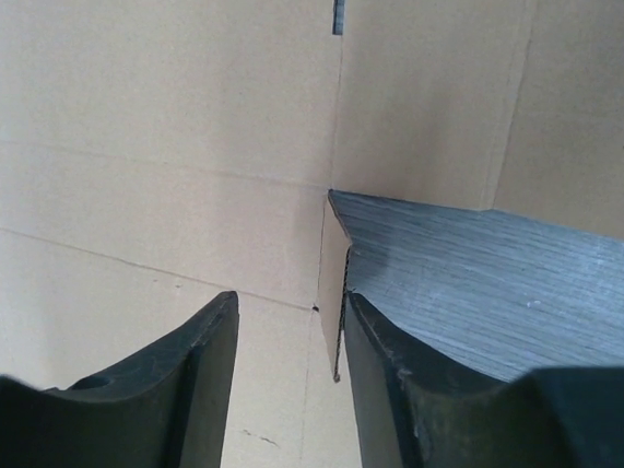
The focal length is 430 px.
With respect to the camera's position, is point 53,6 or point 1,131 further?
point 1,131

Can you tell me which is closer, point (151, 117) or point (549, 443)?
point (549, 443)

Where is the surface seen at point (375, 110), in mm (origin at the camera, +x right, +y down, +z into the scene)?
(25, -48, 171)

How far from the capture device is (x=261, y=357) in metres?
0.232

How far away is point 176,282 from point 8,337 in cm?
19.2

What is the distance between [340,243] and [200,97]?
93 mm

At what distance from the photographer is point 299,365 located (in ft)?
0.734

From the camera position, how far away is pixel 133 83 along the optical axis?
207 mm

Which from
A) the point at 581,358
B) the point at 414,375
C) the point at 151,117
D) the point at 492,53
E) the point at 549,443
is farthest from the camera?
the point at 151,117

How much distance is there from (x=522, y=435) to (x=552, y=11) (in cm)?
14.7

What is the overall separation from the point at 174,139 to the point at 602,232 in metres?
0.185

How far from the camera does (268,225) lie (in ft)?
0.670

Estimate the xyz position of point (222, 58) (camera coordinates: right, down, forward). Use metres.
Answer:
(-0.039, -0.076, 0.187)

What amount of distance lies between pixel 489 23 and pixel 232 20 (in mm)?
100

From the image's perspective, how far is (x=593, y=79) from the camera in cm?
14.3

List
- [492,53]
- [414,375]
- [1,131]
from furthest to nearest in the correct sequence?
[1,131] → [492,53] → [414,375]

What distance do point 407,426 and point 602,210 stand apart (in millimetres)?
128

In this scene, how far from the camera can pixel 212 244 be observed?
0.723 ft

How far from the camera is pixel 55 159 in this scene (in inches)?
9.57

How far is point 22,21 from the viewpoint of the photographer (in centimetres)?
22.0

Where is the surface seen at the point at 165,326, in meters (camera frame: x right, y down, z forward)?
(-0.088, 0.055, 0.252)

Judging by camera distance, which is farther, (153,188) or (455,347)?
(153,188)

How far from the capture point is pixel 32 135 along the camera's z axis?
0.244 m
